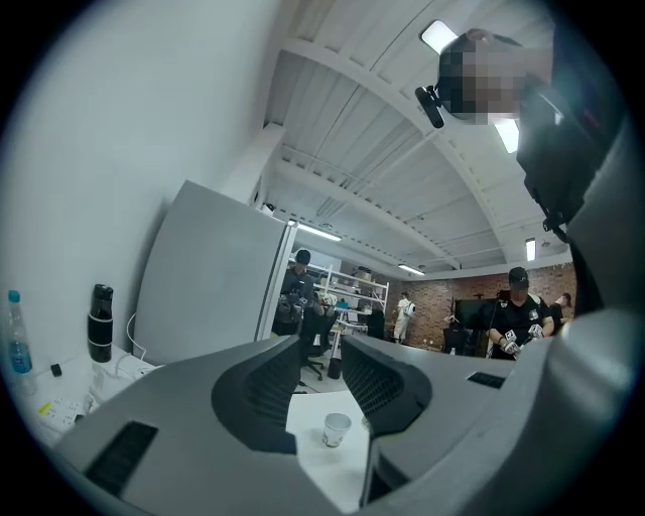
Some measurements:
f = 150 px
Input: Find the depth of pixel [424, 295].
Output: 187.1 in
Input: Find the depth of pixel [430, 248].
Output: 129.8 in
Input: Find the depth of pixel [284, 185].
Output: 105.7 in
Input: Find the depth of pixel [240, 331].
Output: 21.5 in
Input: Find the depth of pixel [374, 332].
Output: 115.8 in
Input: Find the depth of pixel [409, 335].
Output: 187.0 in
